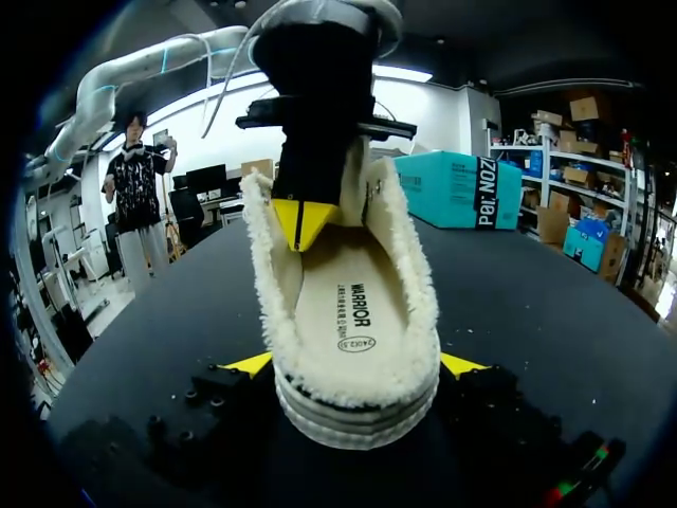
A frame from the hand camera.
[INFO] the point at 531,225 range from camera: 221.9 cm.
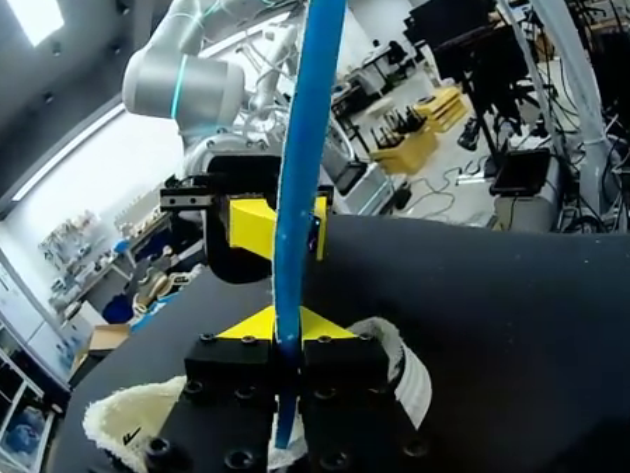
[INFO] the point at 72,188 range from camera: 336.6 cm.
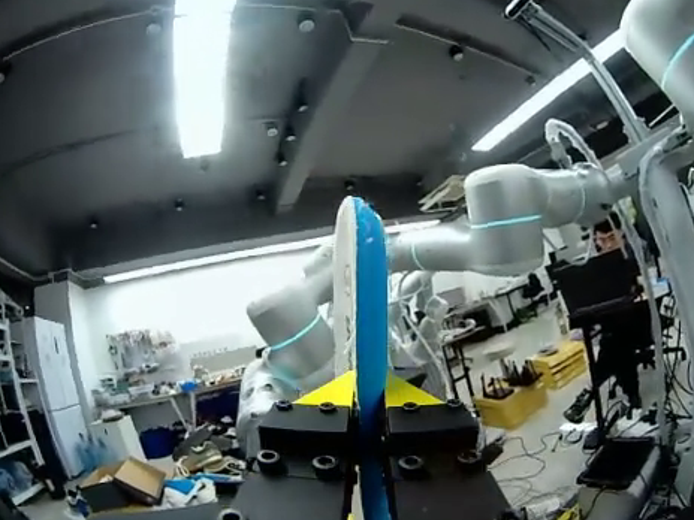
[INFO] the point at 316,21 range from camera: 207.8 cm.
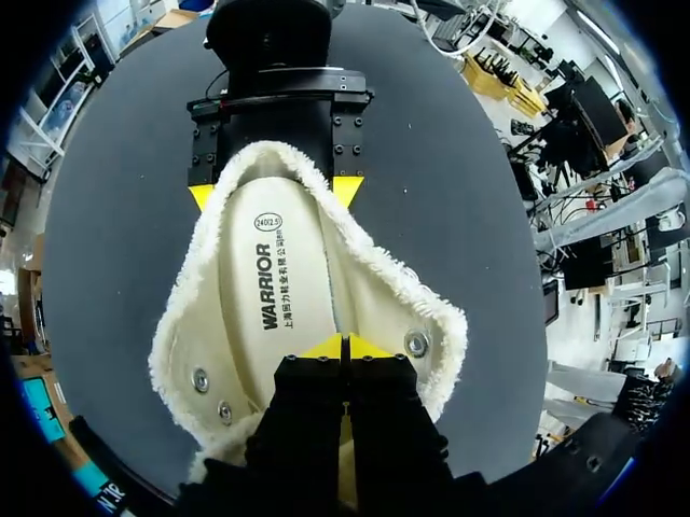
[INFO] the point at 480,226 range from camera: 18.9 cm.
